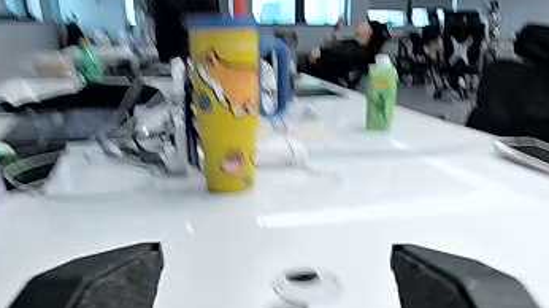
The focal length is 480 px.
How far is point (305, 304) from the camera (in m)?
0.370
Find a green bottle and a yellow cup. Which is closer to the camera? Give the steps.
Green bottle: pixel (381, 86), depth ≈ 95.9 cm
Yellow cup: pixel (222, 43), depth ≈ 55.8 cm
Comparison: 55.8 < 95.9
Answer: yellow cup
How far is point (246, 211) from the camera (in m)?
0.560
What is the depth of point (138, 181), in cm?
67.1
